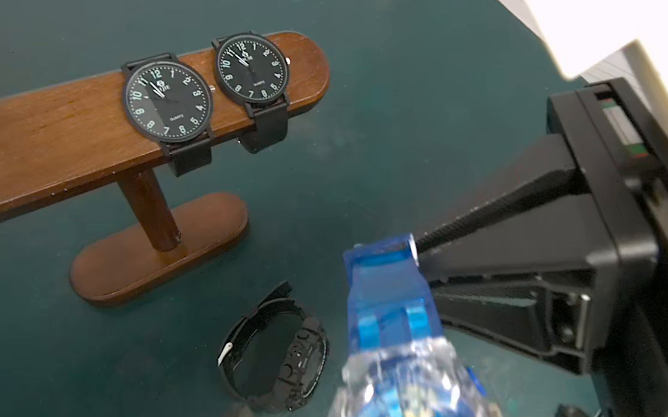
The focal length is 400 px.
The distance separating the mat @ (196,366) and the stand @ (24,132) is roughly one hundred seventy-six millimetres.
The photo places the stand @ (24,132) at a depth of two hundred four millimetres.
The camera is separated from the point at (287,357) by two hundred seventy millimetres.
The point at (49,403) and the point at (209,86) sit about two hundred twenty millimetres from each other.
